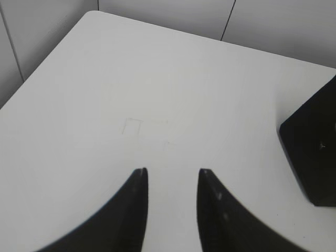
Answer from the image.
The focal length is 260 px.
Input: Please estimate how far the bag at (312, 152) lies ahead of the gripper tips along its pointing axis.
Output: 0.23 m
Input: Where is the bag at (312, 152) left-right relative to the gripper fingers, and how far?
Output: 0.20 m right
